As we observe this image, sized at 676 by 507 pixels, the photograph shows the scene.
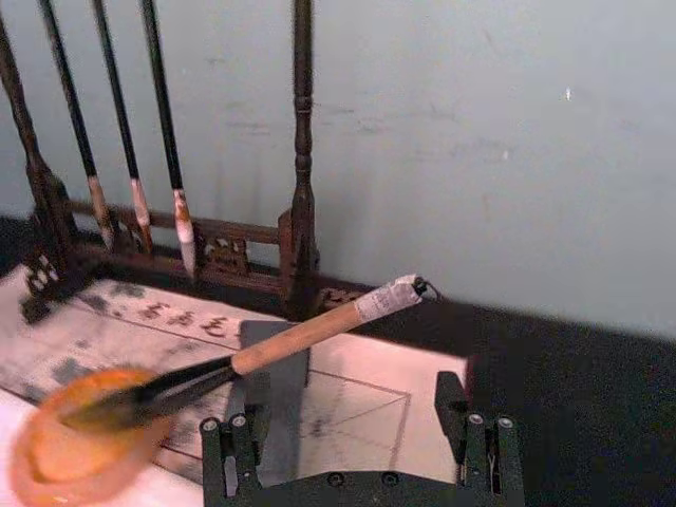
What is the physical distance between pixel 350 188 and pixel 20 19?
403mm

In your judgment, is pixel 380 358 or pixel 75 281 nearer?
pixel 380 358

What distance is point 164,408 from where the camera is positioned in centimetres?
24.6

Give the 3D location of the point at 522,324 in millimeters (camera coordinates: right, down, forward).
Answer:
(178, 68, 396)

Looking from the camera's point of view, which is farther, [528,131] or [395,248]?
[395,248]

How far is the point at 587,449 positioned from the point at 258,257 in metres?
0.351

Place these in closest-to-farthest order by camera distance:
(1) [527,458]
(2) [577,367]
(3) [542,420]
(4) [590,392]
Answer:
(1) [527,458], (3) [542,420], (4) [590,392], (2) [577,367]

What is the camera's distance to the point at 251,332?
0.939ft

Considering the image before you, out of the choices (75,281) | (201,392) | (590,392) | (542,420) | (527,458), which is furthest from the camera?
(75,281)

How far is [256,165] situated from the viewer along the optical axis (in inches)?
17.25

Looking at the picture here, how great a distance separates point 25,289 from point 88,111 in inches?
8.29

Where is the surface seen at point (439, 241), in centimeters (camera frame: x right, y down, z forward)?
(10.3, -1.2, 41.2)

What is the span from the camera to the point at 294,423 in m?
0.226

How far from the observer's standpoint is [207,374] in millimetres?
240

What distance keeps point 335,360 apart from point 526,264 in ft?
0.669

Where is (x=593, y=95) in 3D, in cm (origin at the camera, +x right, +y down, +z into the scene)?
(19.7, -12.1, 31.6)

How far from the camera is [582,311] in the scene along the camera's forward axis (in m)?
0.399

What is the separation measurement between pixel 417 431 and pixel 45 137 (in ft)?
1.795

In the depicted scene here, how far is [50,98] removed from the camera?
0.484 m

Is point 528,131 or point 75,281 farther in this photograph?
point 75,281

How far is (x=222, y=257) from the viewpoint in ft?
1.157

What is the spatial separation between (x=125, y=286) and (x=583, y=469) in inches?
17.04

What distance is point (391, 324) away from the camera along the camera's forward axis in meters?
0.392
